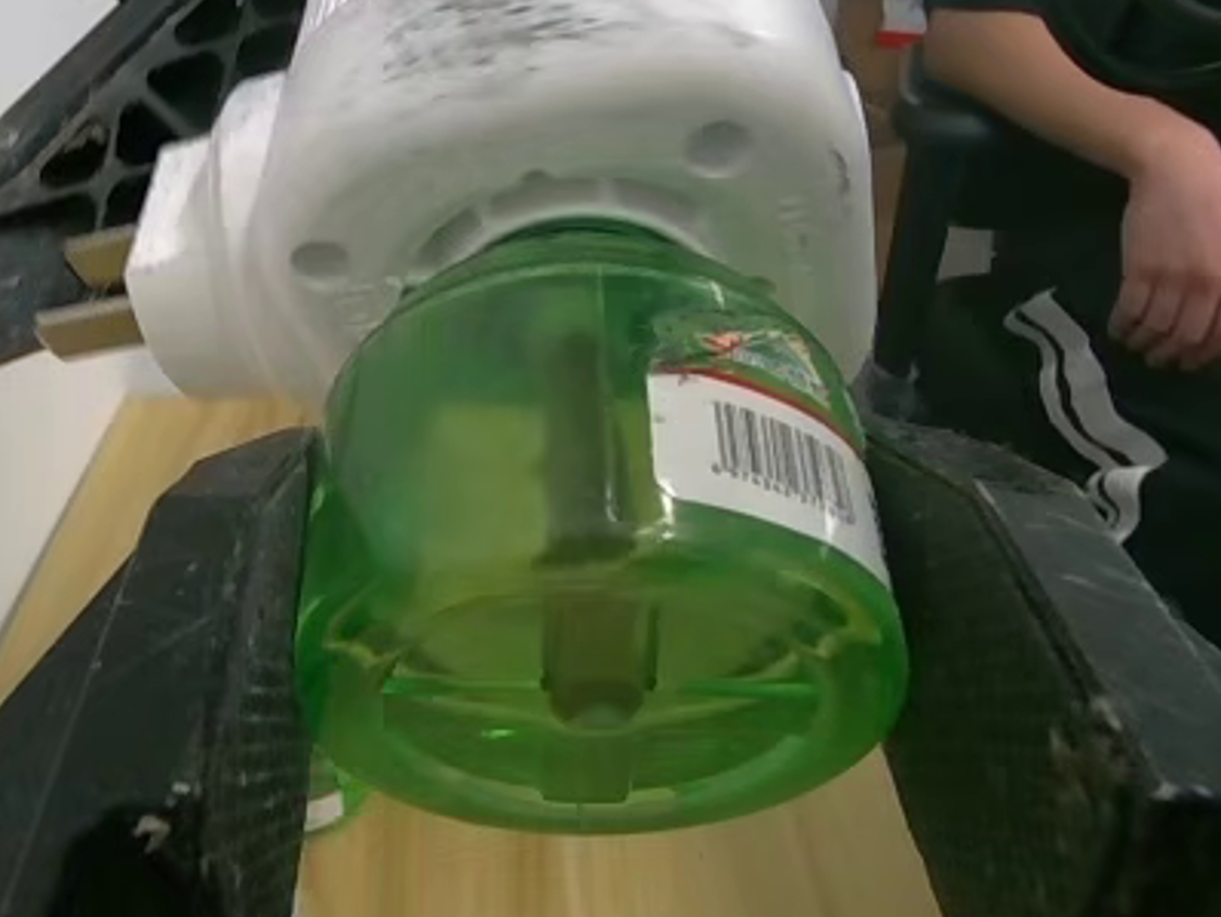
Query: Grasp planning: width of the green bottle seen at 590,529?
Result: 3.7 cm
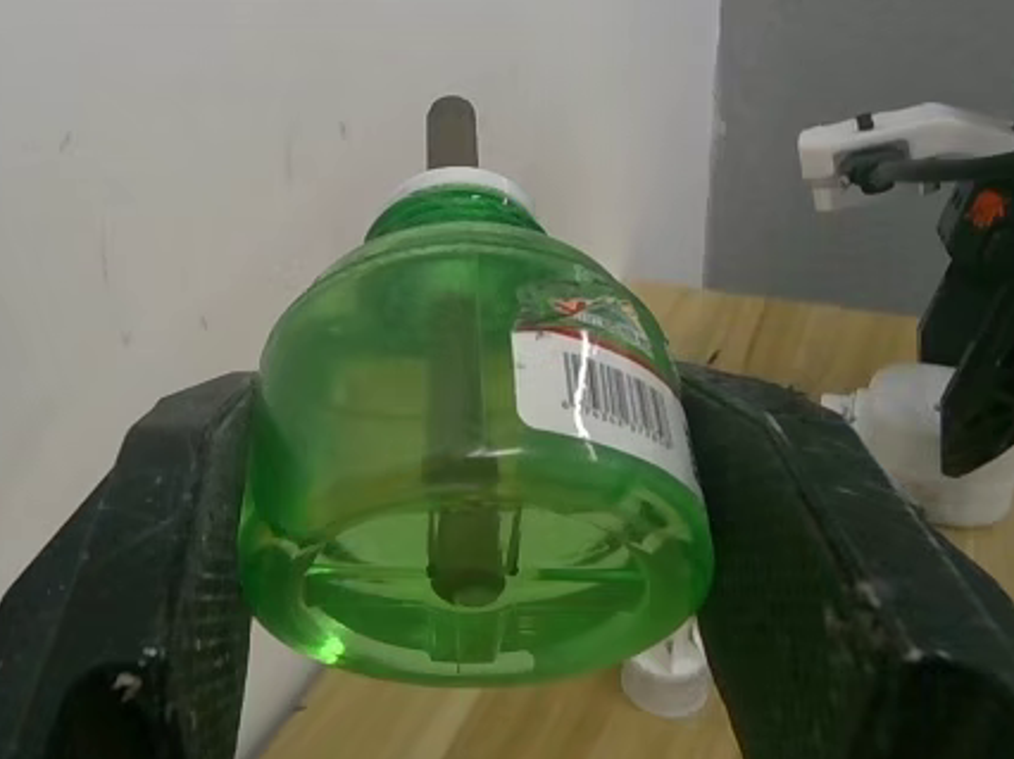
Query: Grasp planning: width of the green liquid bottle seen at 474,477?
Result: 4.0 cm
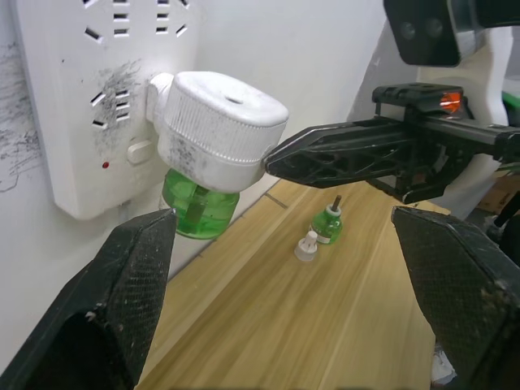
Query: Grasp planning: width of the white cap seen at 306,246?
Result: 2.6 cm
